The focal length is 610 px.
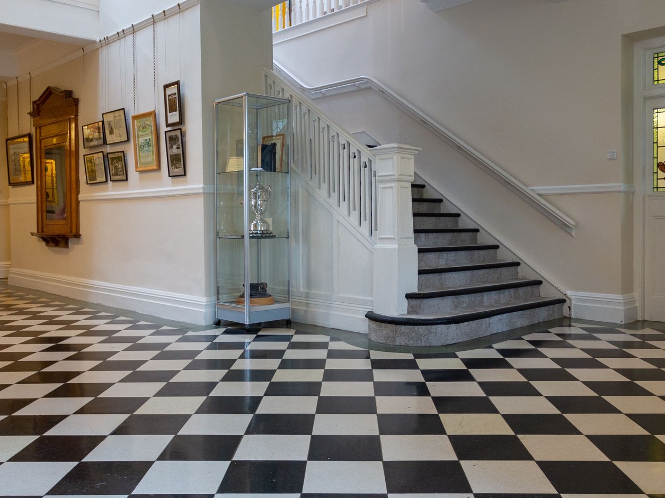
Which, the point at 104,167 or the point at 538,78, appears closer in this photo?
the point at 538,78

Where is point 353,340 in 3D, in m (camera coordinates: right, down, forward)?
(0.16, 0.67, 4.53)

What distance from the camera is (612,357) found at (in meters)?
3.94

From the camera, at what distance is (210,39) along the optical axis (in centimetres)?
525

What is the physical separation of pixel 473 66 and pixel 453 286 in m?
2.37

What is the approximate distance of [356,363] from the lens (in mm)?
3867

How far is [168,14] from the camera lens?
18.1ft

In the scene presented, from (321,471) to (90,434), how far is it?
1.10m

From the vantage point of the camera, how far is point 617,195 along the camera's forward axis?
5101mm

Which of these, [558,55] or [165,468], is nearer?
[165,468]

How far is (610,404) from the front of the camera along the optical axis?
2997mm

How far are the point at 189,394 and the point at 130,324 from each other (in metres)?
2.34

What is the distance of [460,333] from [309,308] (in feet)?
4.52

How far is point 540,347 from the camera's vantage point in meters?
4.26

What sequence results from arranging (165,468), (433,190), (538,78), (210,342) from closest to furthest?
1. (165,468)
2. (210,342)
3. (538,78)
4. (433,190)

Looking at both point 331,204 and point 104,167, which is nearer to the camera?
point 331,204

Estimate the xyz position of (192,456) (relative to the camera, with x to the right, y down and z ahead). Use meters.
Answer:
(-0.55, 0.82, 2.46)

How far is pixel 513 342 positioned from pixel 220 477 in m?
2.77

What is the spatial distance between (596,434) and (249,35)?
4.45 metres

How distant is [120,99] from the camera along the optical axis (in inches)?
246

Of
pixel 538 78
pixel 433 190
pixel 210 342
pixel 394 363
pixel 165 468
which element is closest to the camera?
pixel 165 468

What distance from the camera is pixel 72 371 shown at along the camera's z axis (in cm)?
383

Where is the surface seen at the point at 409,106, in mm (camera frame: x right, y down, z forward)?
(856, -1567, 6607)
